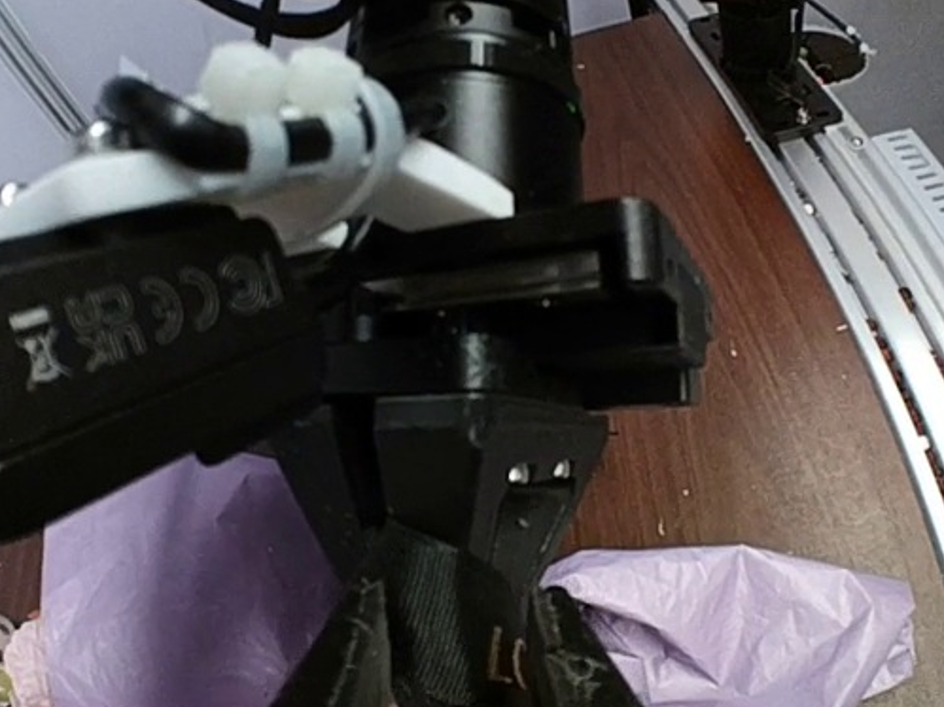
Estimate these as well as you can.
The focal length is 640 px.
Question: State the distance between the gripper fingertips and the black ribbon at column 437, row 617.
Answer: 0.3cm

